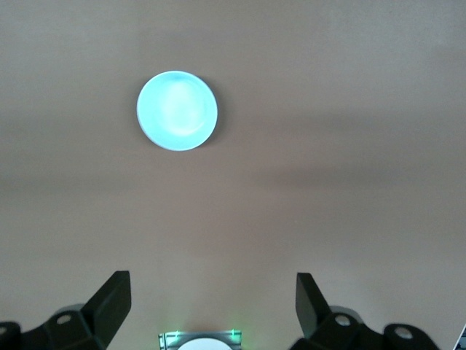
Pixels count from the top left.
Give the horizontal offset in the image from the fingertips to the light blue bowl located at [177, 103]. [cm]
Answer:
Left: 8.0 centimetres.
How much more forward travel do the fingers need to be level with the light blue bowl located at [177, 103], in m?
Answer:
About 0.316 metres.
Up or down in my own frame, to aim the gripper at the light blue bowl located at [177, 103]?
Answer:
Up.
